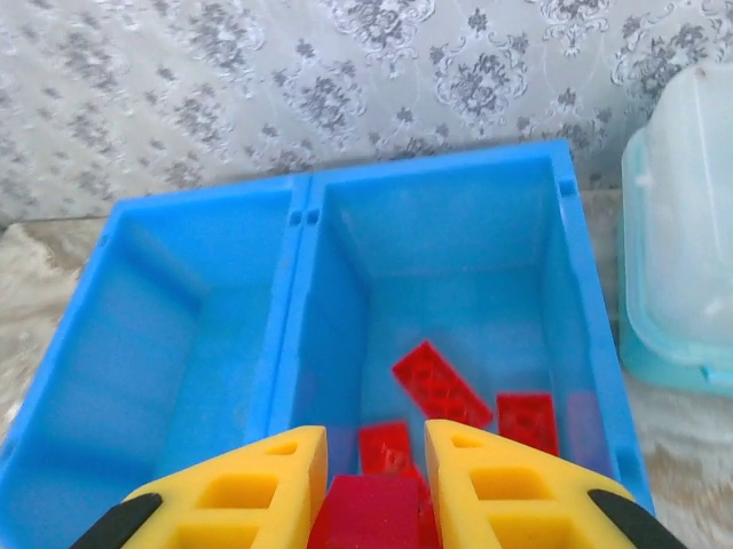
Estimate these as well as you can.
So how far away from us is the surface at x=348, y=219 in this picture? Round it. -> approximately 30 cm
i need the depth for the surface at x=205, y=321
Round it. -> approximately 38 cm
distance camera the surface at x=428, y=259
Round it. -> approximately 33 cm
Find the real distance, not the image one, between the small red studded plastic brick @ x=367, y=509 and the bright blue plastic tray @ x=300, y=195. Round it. -> approximately 23 cm
Looking at this photo, what's the depth of the surface at x=164, y=283? Round it. -> approximately 35 cm
Depth to the bright blue plastic tray @ x=300, y=195, please. Round it. -> approximately 28 cm
What is the Euclidean distance between the surface at x=348, y=219 and the surface at x=249, y=116? Round it. -> approximately 14 cm
